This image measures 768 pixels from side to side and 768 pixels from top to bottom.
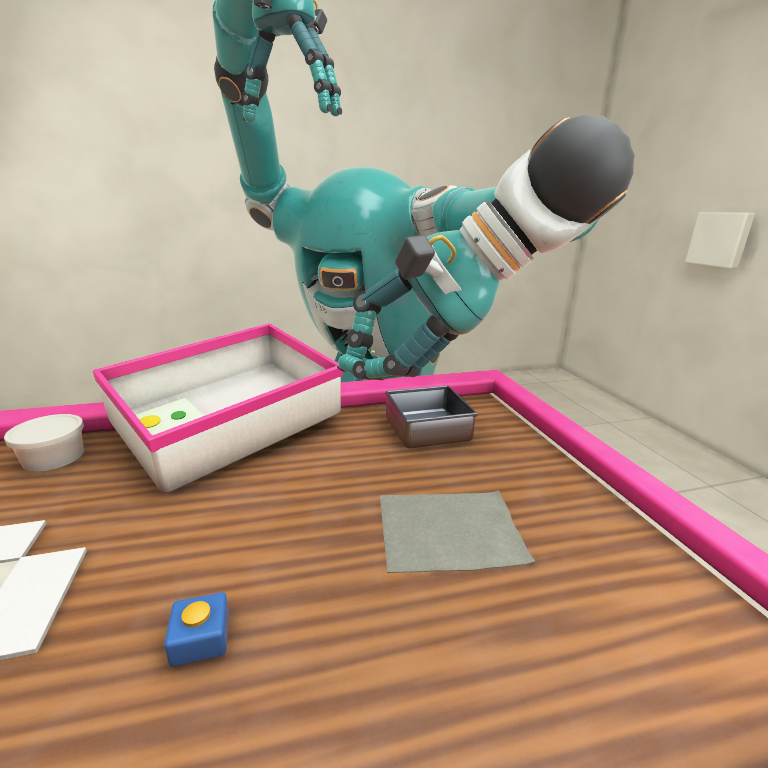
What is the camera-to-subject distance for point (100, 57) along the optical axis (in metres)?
1.91

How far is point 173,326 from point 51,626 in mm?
2261

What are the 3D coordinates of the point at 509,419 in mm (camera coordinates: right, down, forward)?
(227, 64, 784)

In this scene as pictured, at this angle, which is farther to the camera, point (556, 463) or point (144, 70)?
point (144, 70)

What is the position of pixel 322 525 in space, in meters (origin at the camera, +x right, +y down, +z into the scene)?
(-0.073, 0.168, 0.515)

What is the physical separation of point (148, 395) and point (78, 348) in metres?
2.04

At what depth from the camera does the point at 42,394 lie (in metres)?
2.35

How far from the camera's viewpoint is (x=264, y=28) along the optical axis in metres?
0.58

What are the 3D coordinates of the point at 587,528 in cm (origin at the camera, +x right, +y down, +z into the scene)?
(24.3, 17.3, 51.8)

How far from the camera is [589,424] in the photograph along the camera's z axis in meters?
2.35

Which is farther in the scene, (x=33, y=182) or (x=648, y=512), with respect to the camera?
(x=33, y=182)

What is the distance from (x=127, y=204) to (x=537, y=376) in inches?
103.59

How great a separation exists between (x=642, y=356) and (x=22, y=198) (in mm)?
3277

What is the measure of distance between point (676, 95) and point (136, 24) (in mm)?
2559

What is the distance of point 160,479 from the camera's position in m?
0.55

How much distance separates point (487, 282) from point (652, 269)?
99.32 inches

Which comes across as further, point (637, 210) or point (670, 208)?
point (637, 210)

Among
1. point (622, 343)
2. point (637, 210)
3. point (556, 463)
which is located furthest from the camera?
point (622, 343)

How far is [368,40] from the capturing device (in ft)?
7.06

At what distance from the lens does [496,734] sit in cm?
31.3

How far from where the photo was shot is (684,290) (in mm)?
2202

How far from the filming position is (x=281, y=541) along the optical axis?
48.9 cm

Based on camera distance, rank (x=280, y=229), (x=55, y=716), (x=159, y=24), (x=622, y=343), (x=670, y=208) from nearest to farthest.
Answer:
(x=55, y=716), (x=280, y=229), (x=159, y=24), (x=670, y=208), (x=622, y=343)
